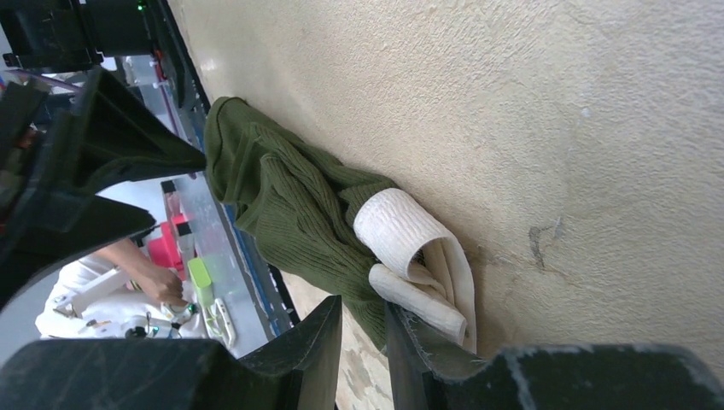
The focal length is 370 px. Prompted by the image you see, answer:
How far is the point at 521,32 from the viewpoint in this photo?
0.08 metres

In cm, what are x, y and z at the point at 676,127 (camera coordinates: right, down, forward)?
(5.5, -1.5, 6.6)

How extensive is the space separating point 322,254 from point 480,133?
0.283 ft

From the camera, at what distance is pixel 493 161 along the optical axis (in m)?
0.10

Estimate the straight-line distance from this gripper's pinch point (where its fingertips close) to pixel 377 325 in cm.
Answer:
1.5

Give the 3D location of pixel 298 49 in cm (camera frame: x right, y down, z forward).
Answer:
(-3.4, -7.7, 17.7)

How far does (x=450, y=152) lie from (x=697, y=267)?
6.5 cm

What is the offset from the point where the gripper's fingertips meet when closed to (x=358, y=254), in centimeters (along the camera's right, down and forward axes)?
(-0.2, -1.8, 0.3)

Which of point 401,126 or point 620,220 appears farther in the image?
point 401,126

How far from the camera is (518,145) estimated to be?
0.09 m

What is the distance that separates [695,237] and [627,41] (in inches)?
1.51

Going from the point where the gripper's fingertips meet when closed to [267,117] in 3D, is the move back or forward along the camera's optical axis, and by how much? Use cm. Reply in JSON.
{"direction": "forward", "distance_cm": 8.1}

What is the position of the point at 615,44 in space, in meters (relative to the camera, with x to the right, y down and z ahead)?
(0.047, -0.031, 0.070)

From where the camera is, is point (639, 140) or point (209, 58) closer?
point (639, 140)

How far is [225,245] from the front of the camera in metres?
0.48

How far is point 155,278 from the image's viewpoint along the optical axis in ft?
3.09

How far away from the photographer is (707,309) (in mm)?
70

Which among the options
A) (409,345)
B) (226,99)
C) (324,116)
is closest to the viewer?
(409,345)

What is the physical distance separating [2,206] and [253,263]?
260 mm

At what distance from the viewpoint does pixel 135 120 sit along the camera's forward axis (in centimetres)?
21.3

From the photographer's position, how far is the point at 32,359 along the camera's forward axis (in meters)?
0.03

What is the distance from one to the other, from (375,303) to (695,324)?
9.7 centimetres

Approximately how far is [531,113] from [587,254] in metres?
0.04

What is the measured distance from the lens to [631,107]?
0.231ft

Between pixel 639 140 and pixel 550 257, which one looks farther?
pixel 550 257

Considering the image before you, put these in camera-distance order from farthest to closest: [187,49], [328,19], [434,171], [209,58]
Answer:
[187,49] > [209,58] > [328,19] > [434,171]

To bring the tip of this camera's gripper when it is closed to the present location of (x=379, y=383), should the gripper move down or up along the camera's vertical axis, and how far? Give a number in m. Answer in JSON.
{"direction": "down", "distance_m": 0.065}
